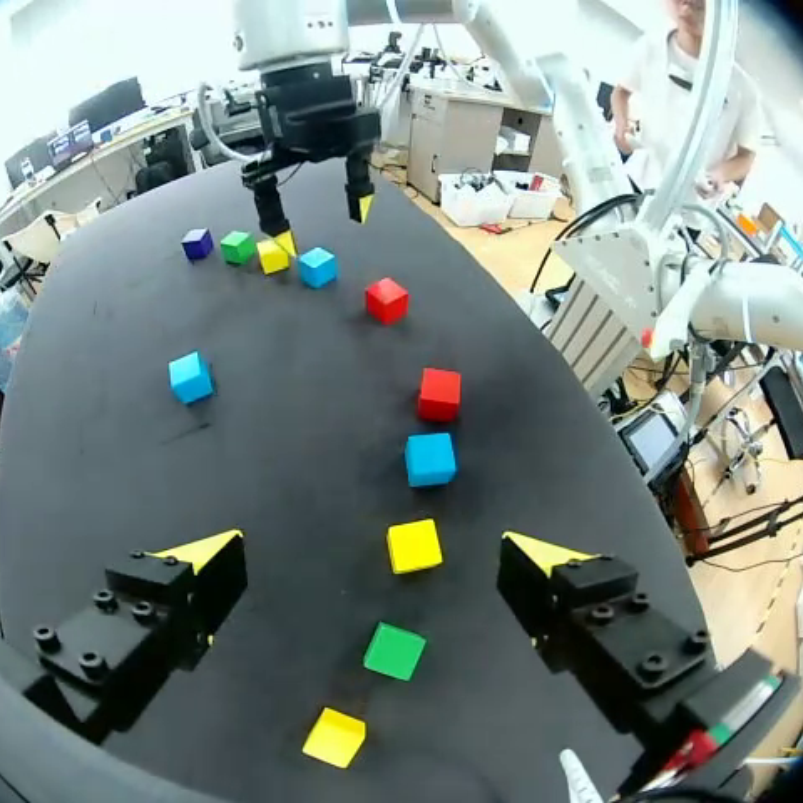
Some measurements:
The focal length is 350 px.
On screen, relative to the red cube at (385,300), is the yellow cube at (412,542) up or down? Down
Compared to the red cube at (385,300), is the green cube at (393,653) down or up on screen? Down
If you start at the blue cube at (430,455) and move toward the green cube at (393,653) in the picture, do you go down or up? Down
